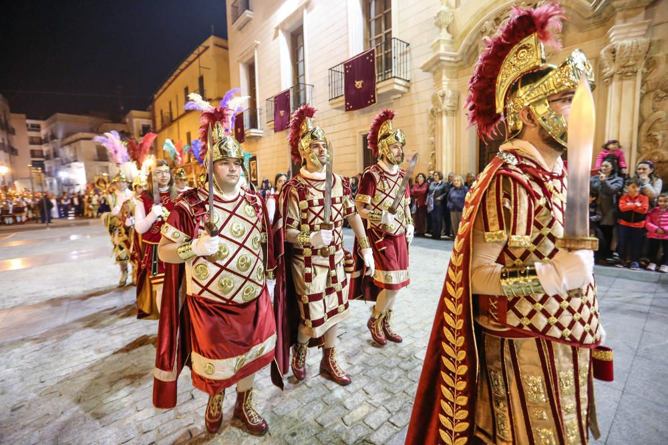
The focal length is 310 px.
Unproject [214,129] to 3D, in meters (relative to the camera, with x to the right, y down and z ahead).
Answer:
(-0.84, -0.66, 2.21)

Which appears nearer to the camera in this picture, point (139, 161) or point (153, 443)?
point (153, 443)

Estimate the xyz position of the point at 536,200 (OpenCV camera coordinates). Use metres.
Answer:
(0.83, -0.09, 1.28)

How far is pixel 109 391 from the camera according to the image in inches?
109

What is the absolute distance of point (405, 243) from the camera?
3.53 metres

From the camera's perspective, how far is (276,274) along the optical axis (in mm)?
2637

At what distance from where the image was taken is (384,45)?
38.0 ft

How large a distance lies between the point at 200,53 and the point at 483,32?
23650 millimetres

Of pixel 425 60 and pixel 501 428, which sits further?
pixel 425 60

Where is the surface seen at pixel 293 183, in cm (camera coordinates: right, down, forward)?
(-35, -34, 272)

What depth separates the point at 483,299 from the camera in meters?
1.46

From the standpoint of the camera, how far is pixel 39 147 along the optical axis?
52.9 metres

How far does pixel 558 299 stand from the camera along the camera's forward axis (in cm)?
131

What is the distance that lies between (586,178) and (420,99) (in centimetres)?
1039

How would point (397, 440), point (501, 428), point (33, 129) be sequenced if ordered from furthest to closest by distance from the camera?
point (33, 129) > point (397, 440) > point (501, 428)

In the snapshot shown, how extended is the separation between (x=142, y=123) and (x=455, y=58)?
43716 mm

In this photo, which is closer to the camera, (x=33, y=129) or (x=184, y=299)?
(x=184, y=299)

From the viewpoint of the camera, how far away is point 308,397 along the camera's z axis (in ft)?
8.52

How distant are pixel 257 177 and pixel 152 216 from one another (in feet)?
54.7

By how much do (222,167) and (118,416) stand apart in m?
2.14

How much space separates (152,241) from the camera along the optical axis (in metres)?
3.73

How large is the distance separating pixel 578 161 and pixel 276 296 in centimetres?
224

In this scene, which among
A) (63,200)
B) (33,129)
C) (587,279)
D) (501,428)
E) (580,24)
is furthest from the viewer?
(33,129)
